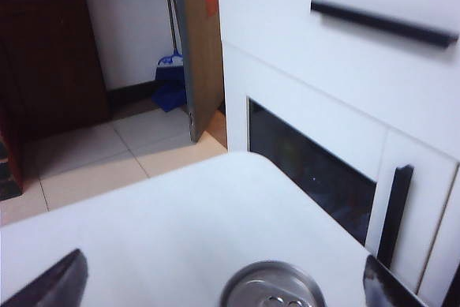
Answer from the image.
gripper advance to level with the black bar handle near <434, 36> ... 8 inches.
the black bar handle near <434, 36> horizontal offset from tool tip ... 5 inches to the right.
